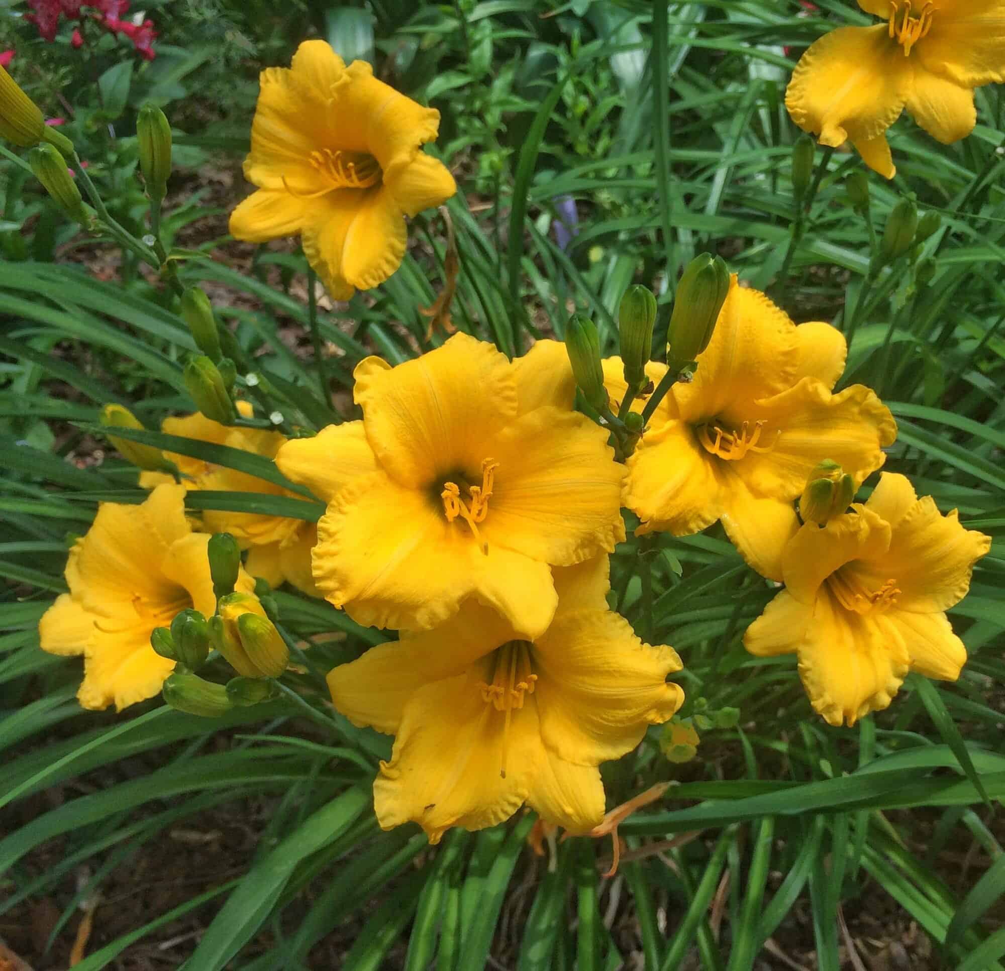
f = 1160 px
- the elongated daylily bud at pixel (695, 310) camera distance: 277 mm
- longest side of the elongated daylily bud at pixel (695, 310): 29 mm
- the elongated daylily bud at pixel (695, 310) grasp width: 11 mm
